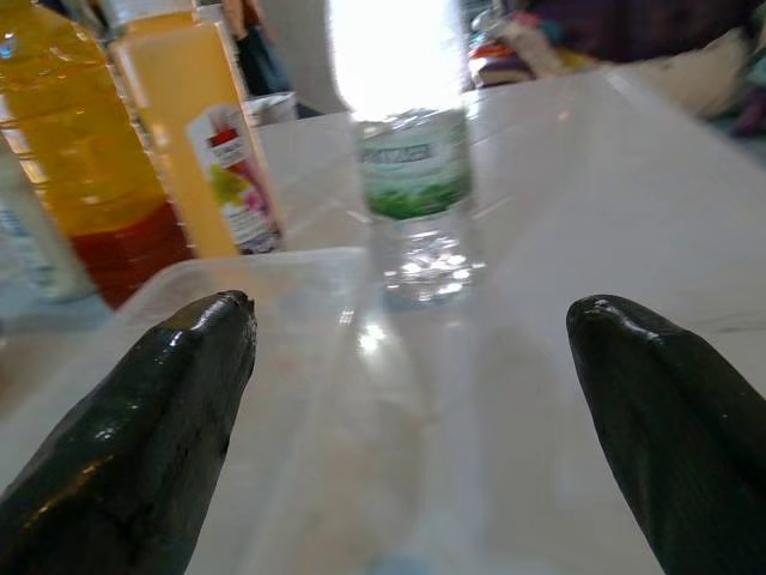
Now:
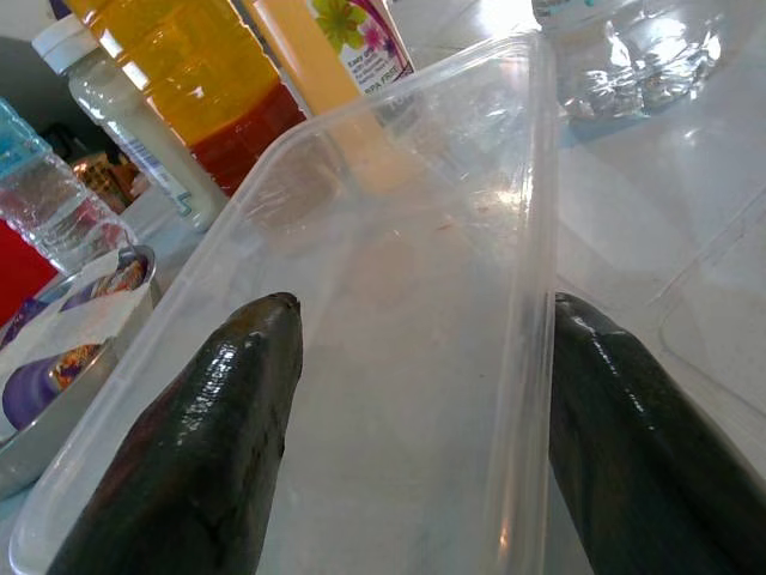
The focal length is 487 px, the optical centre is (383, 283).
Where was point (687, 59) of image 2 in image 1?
[461, 269]
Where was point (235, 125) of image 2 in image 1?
[120, 232]
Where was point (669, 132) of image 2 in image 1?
[440, 320]
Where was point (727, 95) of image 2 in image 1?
[475, 302]
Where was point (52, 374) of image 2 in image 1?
out of view
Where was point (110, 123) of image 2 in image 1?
out of view
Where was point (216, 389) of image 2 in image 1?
on the gripper
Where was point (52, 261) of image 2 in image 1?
out of view
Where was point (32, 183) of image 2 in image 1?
out of view
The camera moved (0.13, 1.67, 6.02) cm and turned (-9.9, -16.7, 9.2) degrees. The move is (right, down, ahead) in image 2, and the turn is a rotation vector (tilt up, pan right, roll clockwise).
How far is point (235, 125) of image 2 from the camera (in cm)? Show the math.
Same point in image 1: (120, 232)
Lens distortion: small
Without the rotation = (120, 232) rotated by (9.9, 16.7, -9.2) degrees = (267, 184)
Shift in y = 184 − 125 = 59 px
Pixels from centre = 184 − 283 = -99 px
Depth = (focal length × move down − pixels from centre × move ahead) ÷ shift = (487 × 1.67 − (-99) × 6.02) ÷ 59 = (813.29 − (-595.98)) ÷ 59 = 1409.27 ÷ 59 = 23.9 cm
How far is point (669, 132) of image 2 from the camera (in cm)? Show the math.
Same point in image 1: (440, 320)
Lens distortion: small
Without the rotation = (440, 320) rotated by (9.9, 16.7, -9.2) degrees = (592, 212)
Shift in y = 212 − 132 = 80 px
Pixels from centre = 212 − 283 = -71 px
Depth = (focal length × move down − pixels from centre × move ahead) ÷ shift = (487 × 1.67 − (-71) × 6.02) ÷ 80 = (813.29 − (-427.42)) ÷ 80 = 1240.71 ÷ 80 = 15.5 cm
